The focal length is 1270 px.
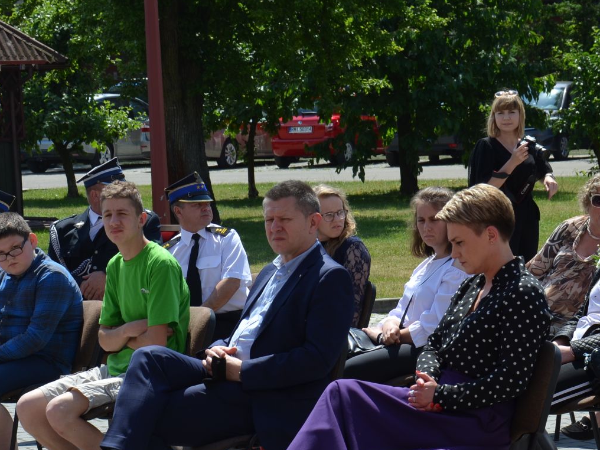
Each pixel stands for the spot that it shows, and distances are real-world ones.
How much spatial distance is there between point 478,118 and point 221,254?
1661cm

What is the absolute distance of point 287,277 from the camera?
585 cm

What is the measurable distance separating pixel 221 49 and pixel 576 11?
2444 centimetres

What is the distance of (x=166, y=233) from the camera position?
31.2ft

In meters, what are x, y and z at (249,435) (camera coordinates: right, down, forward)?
(-0.23, 0.95, 5.76)

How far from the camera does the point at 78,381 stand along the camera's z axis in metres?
6.60

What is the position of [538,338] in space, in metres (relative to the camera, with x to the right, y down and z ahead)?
(0.92, 0.44, 4.88)

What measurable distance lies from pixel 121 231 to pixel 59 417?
0.99 meters

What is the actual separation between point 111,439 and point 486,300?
1.78 metres

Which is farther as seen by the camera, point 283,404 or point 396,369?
point 396,369

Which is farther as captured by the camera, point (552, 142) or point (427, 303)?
point (552, 142)

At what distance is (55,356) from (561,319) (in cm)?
287

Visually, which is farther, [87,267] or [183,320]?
[87,267]

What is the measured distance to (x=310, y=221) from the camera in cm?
585

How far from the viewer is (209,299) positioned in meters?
7.88

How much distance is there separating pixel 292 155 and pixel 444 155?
403 centimetres

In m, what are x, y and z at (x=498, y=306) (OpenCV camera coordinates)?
(0.77, 0.32, 4.91)

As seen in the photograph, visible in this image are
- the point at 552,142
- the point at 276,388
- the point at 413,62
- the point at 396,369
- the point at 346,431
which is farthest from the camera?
the point at 552,142

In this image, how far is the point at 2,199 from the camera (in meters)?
8.17

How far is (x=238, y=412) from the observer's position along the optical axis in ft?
18.9

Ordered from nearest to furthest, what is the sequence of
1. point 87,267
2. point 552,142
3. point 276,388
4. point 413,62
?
point 276,388 → point 87,267 → point 413,62 → point 552,142

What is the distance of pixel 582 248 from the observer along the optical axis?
735 cm

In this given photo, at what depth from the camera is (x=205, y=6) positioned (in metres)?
20.6
